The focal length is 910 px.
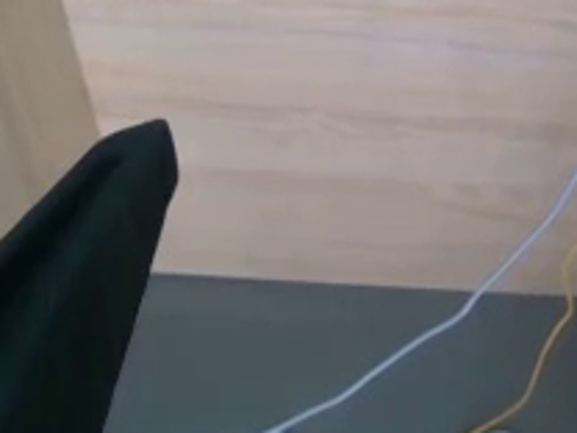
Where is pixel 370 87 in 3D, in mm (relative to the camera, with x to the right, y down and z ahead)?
(91, -139, 1055)

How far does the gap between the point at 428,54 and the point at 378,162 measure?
177 millimetres

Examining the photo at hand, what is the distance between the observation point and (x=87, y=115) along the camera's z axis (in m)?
1.128

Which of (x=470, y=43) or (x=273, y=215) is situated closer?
(x=470, y=43)

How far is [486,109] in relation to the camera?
3.454 feet

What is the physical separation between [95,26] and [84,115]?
0.111 metres

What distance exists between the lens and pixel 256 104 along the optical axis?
3.609ft

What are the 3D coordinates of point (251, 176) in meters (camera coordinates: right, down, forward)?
(-0.043, -0.045, 1.191)

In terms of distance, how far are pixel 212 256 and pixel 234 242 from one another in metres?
0.045

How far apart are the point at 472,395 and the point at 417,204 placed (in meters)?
0.252

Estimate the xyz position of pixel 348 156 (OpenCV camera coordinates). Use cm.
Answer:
(7.2, -6.7, 114.1)

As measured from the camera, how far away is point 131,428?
4.003ft

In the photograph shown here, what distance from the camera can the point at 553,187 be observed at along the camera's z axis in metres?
1.125

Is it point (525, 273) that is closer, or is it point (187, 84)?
point (187, 84)

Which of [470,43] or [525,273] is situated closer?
[470,43]

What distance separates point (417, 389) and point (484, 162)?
0.306 m

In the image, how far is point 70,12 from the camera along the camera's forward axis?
3.436 feet

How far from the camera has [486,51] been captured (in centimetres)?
99.5

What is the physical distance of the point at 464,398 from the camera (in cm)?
119.1

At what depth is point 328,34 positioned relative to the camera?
1.013 m

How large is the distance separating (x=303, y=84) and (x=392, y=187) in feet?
0.604
